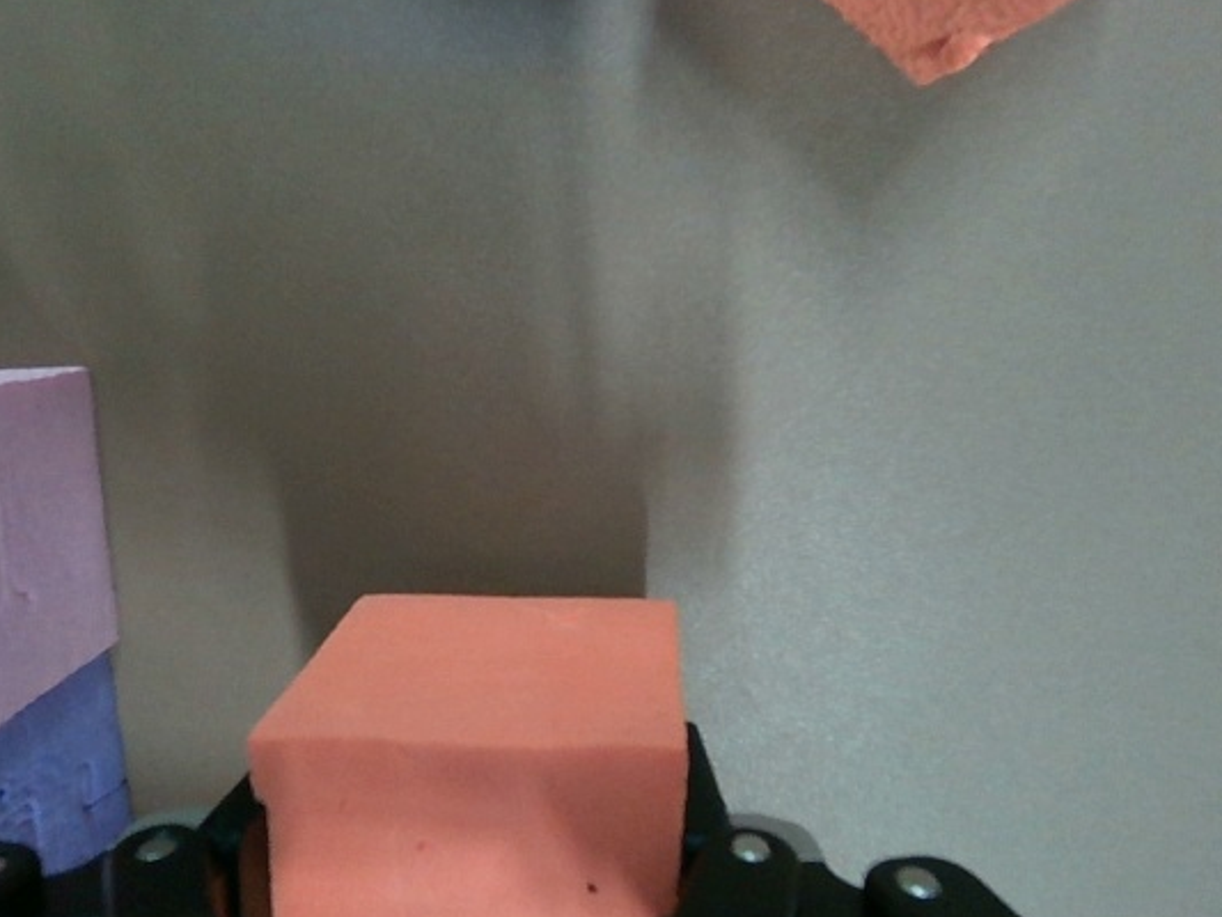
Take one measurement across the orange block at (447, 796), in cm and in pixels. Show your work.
Real size ≈ 5.7 cm
Endpoints: (262, 796), (684, 796)
Apparent size = 684 - 262 = 422 px
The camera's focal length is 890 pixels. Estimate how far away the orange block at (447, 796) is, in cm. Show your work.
Depth = focal length · real size / apparent size = 890 · 5.7 / 422 = 12.0 cm
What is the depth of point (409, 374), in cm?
18.4
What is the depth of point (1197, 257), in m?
0.17
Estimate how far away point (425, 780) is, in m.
0.12
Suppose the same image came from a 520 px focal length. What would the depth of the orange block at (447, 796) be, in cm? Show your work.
Depth = focal length · real size / apparent size = 520 · 5.7 / 422 = 7.0 cm
